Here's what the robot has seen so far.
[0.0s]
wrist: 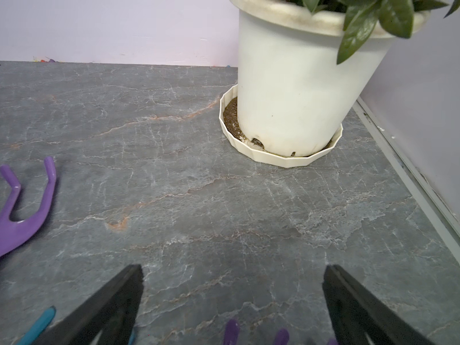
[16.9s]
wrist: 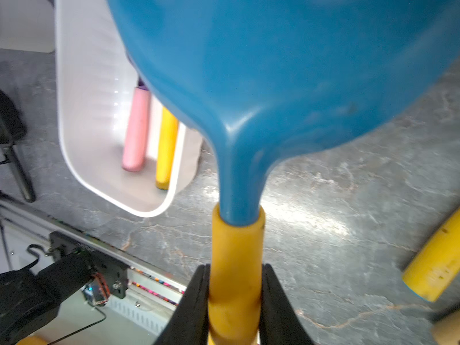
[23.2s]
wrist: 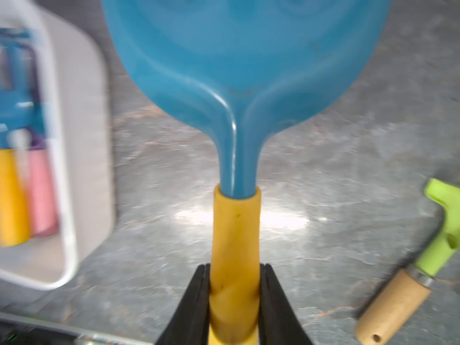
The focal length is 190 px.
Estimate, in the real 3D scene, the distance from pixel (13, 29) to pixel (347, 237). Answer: 0.361 metres
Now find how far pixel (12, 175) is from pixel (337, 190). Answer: 0.322 metres
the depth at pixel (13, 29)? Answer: 0.172 metres
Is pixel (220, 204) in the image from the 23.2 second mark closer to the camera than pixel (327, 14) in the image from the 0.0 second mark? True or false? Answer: True
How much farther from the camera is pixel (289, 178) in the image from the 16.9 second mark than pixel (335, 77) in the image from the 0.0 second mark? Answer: 0.060 metres
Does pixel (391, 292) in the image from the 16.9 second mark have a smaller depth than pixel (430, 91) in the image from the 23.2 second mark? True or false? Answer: False
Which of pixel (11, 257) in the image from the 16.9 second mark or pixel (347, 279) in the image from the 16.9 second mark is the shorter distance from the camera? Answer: Pixel (347, 279) in the image from the 16.9 second mark
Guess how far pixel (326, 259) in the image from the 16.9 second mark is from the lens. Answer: 0.219 metres
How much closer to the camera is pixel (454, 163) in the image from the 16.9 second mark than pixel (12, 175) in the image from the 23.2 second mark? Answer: 0.034 metres
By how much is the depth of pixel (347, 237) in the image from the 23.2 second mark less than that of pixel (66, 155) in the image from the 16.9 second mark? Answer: 0.034 metres
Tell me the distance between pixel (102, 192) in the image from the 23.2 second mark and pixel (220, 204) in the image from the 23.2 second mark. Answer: 0.184 metres
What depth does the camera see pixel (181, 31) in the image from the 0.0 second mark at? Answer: 0.330 metres
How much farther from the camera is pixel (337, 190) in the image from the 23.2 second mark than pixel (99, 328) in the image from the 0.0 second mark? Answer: 0.116 metres
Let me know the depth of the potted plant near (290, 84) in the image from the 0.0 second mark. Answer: 0.162 metres
